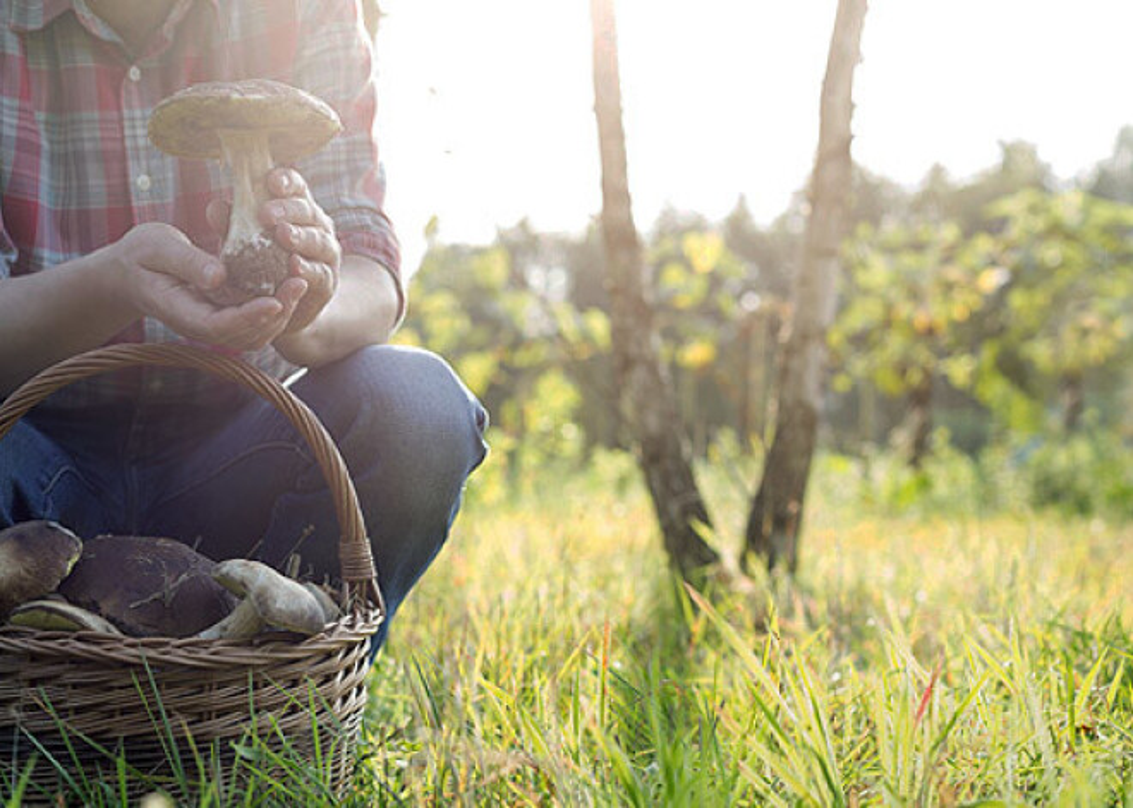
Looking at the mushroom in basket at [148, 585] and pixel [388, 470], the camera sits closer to the mushroom in basket at [148, 585].
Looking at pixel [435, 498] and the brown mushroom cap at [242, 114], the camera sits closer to the brown mushroom cap at [242, 114].
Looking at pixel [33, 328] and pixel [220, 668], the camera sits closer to pixel [220, 668].
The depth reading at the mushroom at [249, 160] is 125 cm.
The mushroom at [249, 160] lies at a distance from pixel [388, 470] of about 33 cm.
